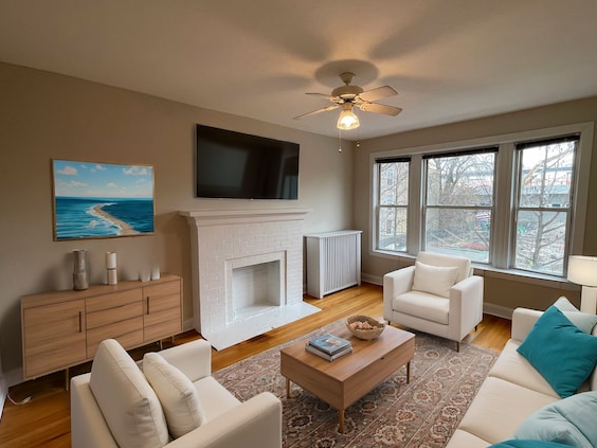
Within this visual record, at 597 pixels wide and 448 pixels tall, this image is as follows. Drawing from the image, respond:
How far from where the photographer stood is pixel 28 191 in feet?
8.25

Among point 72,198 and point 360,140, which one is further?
point 360,140

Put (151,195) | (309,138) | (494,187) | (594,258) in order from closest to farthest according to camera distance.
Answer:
(594,258) < (151,195) < (494,187) < (309,138)

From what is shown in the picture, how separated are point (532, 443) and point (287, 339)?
251 cm

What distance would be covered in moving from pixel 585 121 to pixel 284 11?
3347 millimetres

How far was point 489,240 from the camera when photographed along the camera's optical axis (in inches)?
151

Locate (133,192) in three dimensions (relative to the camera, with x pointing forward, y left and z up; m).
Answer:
(3.02, 1.60, 0.31)

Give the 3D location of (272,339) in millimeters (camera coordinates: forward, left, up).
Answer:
(3254, 271, -1241)

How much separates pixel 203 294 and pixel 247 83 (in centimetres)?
223

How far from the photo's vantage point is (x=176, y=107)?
3.24 m

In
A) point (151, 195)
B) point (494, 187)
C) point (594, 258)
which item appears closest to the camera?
point (594, 258)

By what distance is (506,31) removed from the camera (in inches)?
69.9

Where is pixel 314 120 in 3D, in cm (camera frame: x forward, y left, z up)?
(397, -23, 138)

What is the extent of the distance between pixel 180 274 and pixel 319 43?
2678mm

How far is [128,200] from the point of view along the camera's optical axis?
9.82ft

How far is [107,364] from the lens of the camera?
1358 millimetres

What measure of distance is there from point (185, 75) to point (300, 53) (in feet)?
3.47

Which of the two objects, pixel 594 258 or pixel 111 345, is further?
pixel 594 258

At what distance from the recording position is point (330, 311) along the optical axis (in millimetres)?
3949

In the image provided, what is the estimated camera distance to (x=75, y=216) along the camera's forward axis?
2.72m

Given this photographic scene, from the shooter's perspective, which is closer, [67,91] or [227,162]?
[67,91]

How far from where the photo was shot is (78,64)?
239 centimetres

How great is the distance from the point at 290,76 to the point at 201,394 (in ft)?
7.86
